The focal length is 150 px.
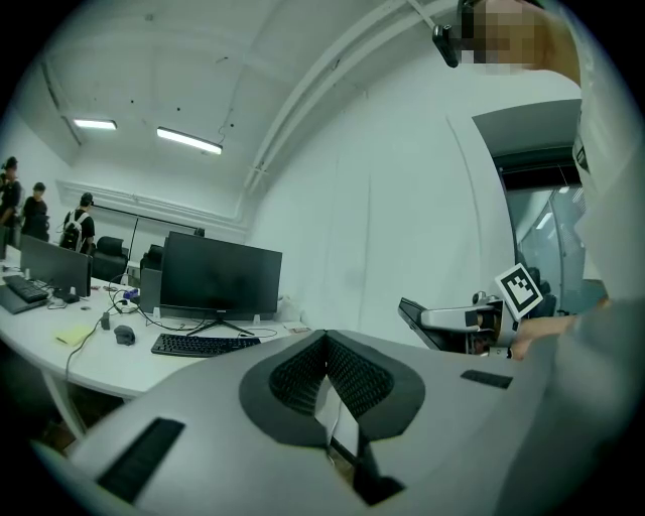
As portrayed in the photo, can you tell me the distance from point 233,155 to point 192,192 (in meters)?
1.09

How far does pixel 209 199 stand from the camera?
2.57m

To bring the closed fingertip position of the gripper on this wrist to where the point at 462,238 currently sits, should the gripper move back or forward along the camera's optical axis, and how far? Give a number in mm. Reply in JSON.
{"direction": "forward", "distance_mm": 290}

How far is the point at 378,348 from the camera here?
7.8 cm

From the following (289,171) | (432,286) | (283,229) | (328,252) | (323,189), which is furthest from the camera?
(289,171)

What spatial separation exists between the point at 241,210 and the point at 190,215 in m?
1.04

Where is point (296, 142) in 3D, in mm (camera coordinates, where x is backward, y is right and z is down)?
(-2177, -439, -1930)

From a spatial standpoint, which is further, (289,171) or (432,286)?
(289,171)

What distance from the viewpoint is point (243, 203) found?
9.868ft

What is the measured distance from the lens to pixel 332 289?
0.86 meters

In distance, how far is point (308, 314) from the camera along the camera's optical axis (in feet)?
3.27

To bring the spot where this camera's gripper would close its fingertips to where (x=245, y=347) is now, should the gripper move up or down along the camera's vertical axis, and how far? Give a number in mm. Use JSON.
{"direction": "down", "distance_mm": 317}

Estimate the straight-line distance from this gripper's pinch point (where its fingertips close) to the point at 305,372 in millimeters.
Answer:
40

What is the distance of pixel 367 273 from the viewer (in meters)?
0.69

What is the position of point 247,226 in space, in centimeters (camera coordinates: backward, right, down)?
(-321.4, -171.6, -71.3)

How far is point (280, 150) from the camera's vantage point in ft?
7.62

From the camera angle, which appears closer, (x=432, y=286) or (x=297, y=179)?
(x=432, y=286)

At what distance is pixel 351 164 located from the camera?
0.94 metres

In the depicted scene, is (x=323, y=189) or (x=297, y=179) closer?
(x=323, y=189)

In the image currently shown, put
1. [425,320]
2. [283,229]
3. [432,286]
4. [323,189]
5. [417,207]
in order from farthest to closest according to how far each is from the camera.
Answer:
[283,229] > [323,189] > [417,207] > [432,286] > [425,320]

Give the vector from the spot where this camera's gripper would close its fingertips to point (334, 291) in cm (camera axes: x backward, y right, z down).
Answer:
(-73.9, 5.5, 14.1)

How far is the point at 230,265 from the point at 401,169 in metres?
0.97

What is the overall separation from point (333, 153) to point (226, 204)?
2.69 metres

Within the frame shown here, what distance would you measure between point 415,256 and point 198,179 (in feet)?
12.36

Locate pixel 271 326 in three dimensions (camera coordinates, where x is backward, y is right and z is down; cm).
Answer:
(-87.3, -31.9, 42.6)

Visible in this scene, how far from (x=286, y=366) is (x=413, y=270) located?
58.2cm

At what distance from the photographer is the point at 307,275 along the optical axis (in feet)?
3.61
